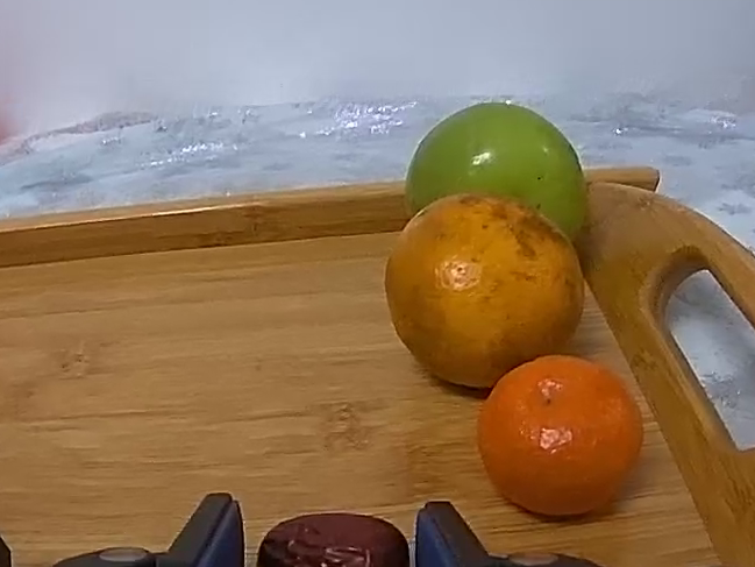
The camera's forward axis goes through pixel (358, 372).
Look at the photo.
Provide the 3D position vector of the tangerine in the camera's frame, axes x right, y down, z forward, in centimetres.
=> (4.7, 2.7, 17.5)
